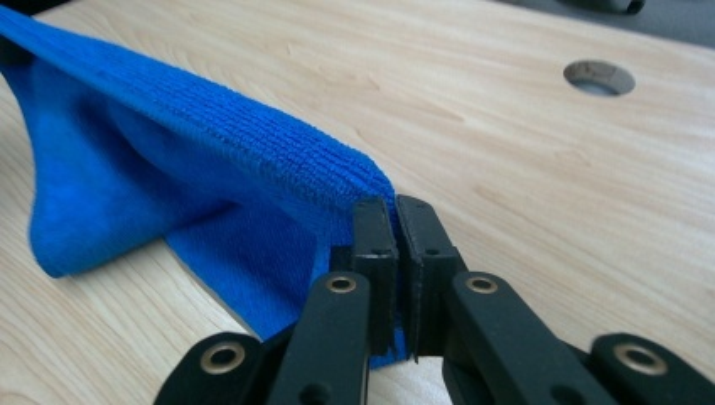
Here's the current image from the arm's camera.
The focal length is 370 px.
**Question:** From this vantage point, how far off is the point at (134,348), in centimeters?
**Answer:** Approximately 17.1 cm.

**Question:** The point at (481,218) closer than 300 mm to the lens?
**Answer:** Yes

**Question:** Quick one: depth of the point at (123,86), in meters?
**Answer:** The point at (123,86) sits about 0.153 m away.

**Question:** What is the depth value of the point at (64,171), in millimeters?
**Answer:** Roughly 192 mm.

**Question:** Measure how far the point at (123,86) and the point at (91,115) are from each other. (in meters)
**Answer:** They're about 0.058 m apart.

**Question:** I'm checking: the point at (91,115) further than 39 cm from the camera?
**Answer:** No

